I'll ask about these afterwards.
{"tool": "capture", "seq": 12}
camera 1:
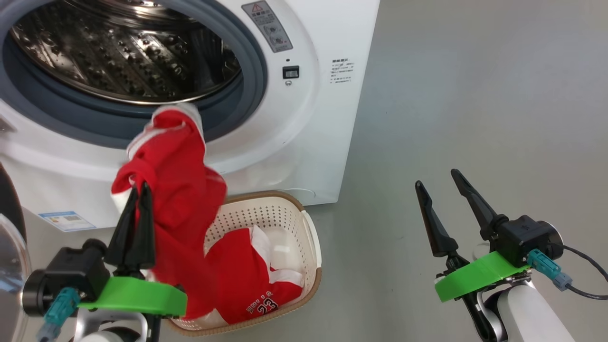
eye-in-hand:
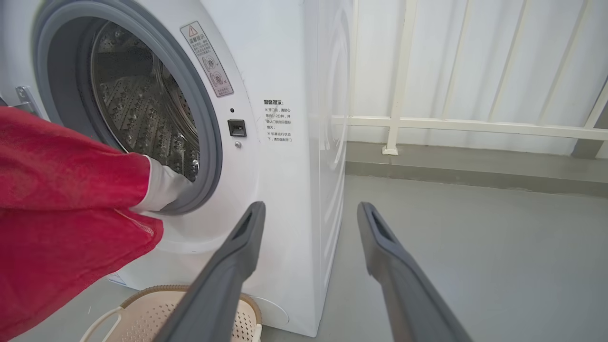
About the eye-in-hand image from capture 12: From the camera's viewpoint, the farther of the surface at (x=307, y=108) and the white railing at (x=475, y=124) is the white railing at (x=475, y=124).
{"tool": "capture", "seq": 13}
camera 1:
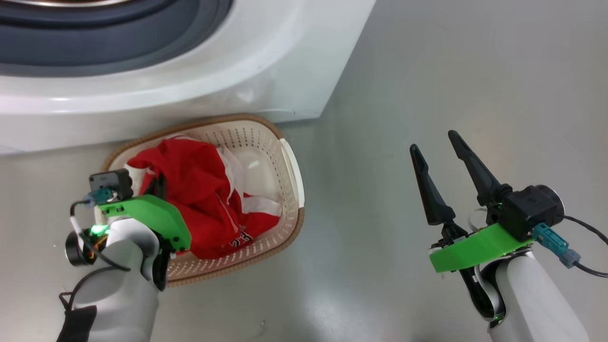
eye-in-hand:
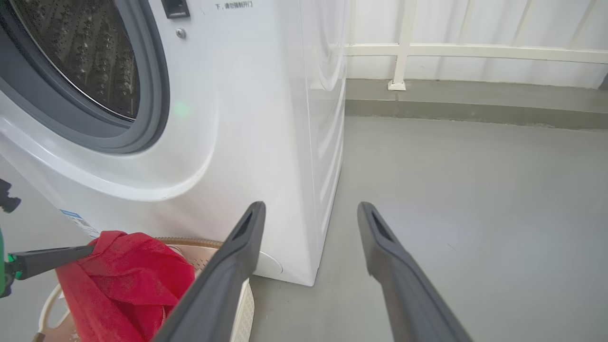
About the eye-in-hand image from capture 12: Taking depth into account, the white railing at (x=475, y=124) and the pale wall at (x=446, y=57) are 33.5 centimetres apart.
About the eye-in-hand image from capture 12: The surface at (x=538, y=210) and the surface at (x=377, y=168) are 64.4 centimetres apart.
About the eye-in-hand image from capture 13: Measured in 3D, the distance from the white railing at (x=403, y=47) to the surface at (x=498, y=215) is 77.5 centimetres.
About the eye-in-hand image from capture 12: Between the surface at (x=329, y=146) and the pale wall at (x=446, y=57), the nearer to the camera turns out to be the surface at (x=329, y=146).
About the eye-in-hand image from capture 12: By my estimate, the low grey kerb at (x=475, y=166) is 104.6 centimetres from the camera.
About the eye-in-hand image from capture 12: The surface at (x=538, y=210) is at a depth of 87.6 centimetres.
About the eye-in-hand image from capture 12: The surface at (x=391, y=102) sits 117.8 centimetres from the camera.
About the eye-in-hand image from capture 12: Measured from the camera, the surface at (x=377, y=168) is 114.8 centimetres away.
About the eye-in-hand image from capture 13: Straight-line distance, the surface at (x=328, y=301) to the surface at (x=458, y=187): 52.1 centimetres.
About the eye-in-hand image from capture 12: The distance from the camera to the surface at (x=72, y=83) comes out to 39.5 centimetres.
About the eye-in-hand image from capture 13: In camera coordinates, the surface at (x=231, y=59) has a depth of 19.5 centimetres.
